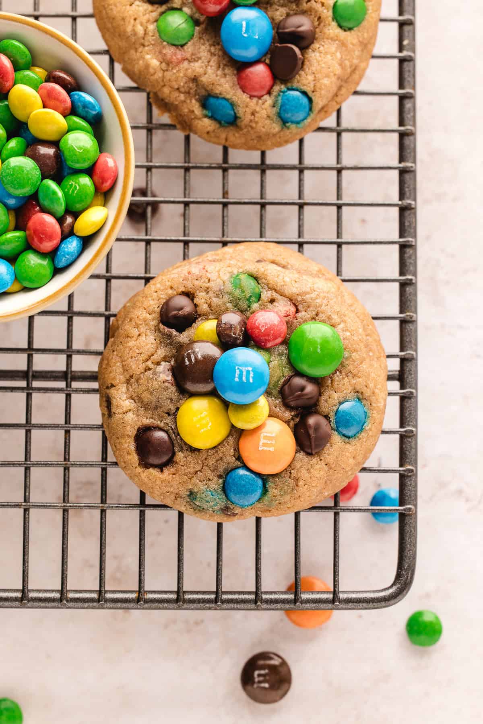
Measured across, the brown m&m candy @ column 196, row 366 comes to 0.5 inches.
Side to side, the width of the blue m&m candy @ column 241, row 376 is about 0.5 inches.
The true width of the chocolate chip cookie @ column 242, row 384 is 2.8 inches.
